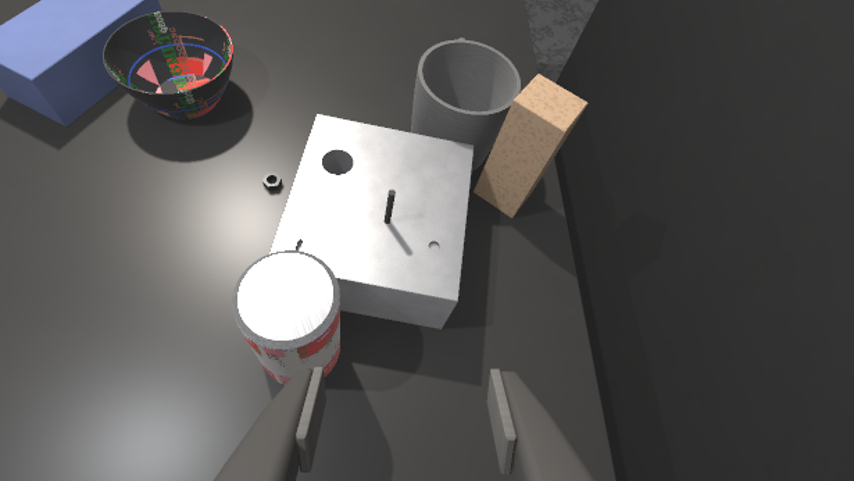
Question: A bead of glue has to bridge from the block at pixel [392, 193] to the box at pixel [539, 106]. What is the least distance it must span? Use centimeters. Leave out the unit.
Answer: 1.7

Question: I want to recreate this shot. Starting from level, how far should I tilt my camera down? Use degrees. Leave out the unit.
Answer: 60

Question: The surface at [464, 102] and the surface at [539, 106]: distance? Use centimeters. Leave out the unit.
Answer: 15.5

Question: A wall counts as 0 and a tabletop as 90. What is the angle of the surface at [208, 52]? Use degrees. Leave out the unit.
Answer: 26

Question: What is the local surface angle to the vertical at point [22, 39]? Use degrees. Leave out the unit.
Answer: 90

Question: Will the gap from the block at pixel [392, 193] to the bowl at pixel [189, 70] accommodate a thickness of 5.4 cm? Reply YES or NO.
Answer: YES

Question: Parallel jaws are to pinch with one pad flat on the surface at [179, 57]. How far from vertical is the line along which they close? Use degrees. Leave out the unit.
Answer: 61

